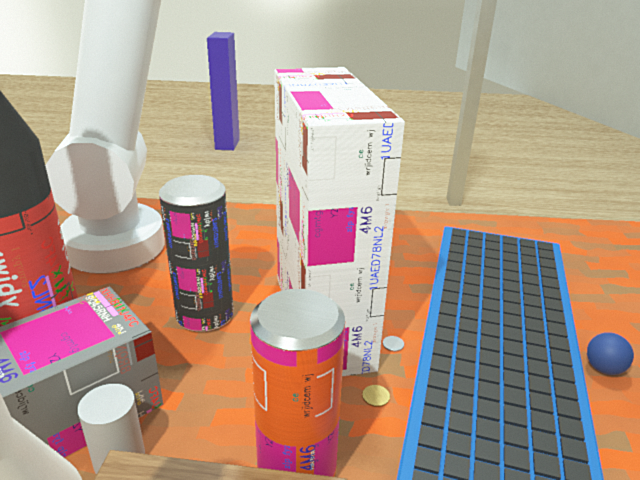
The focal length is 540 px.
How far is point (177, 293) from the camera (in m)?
0.471
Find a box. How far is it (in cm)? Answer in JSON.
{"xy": [337, 198], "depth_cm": 36.1}
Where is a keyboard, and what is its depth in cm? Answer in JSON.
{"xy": [499, 369], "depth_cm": 43.4}
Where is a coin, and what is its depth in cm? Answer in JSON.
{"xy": [376, 396], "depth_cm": 42.5}
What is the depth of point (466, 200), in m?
2.743
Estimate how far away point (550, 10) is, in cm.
417.3
